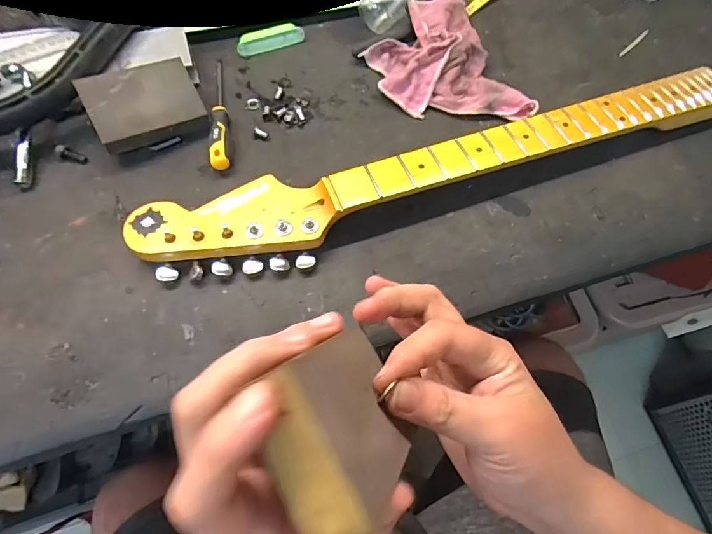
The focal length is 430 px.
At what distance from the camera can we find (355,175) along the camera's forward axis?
0.398m

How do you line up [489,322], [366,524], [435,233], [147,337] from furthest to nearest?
[489,322]
[435,233]
[147,337]
[366,524]

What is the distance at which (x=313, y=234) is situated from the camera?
0.384 meters

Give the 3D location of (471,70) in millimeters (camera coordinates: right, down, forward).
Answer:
(135, -229, 494)

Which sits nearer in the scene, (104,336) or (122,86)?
(104,336)

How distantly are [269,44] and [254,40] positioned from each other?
18 mm

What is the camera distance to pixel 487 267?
0.394 metres

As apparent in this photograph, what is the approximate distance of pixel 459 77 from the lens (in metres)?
0.490

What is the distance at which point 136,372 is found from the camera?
0.355m

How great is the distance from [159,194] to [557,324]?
2.130 feet

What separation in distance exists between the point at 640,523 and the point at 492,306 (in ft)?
0.603

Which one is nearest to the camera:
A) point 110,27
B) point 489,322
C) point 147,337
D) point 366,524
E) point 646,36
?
point 366,524

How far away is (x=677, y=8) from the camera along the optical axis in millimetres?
558

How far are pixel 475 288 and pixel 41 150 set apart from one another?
1.453ft

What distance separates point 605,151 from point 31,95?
1.856 ft

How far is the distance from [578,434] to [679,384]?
0.700 m

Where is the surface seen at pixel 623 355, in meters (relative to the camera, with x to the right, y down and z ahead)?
(0.718, 0.238, 1.110)

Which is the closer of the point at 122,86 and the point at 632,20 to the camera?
the point at 122,86

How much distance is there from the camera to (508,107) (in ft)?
1.535

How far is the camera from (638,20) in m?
0.549

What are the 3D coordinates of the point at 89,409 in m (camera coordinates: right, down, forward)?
(-0.203, 0.109, 0.345)

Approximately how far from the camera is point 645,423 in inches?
41.97
